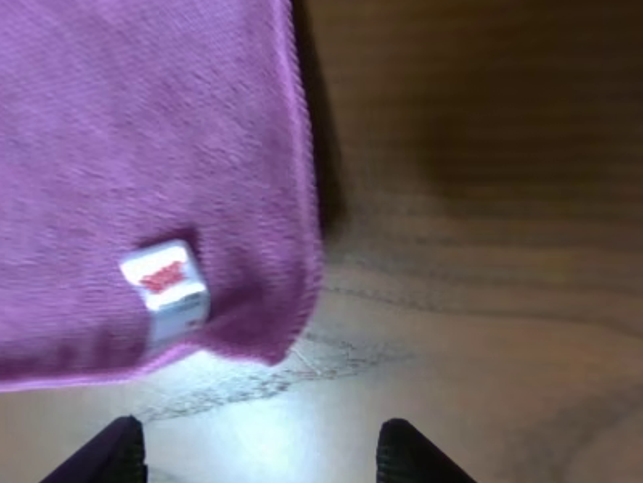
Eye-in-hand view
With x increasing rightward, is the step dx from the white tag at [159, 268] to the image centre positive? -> Yes.
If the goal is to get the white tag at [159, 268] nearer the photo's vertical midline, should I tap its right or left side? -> Left.
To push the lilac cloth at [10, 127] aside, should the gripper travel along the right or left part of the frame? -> Left.
